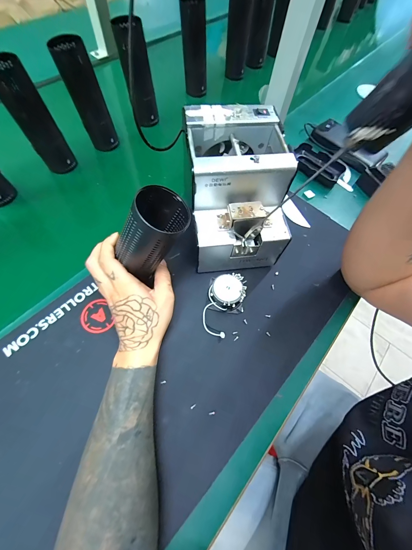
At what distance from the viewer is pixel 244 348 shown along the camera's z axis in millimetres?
319

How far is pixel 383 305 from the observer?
1.015 feet

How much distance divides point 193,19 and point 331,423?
2.768 ft

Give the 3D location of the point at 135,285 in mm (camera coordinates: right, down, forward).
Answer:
(-79, 11, 263)

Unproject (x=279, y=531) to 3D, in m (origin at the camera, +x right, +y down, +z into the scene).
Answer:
(0.096, 0.334, 0.306)

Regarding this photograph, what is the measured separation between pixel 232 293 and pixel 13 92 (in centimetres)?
45.1

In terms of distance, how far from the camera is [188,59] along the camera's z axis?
1.864 feet

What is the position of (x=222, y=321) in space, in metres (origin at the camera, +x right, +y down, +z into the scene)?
(0.024, 0.065, 0.333)

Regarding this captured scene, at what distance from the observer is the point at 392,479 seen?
0.183 metres

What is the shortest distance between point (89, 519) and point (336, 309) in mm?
363

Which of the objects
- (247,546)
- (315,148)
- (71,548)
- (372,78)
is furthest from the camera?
(372,78)

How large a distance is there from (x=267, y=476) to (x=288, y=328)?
0.236 metres

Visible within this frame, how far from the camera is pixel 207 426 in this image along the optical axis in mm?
275

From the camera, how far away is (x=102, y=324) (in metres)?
0.324

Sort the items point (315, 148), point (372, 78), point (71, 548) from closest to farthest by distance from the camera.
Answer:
1. point (71, 548)
2. point (315, 148)
3. point (372, 78)

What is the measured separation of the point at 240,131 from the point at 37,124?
0.345 m

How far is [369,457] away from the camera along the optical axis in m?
0.206

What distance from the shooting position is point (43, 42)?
2.565 ft

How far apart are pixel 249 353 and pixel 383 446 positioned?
15.4cm

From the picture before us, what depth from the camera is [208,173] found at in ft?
0.873

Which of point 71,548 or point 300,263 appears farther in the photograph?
point 300,263

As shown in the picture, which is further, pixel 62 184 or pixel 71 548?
pixel 62 184

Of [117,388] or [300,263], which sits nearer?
[117,388]
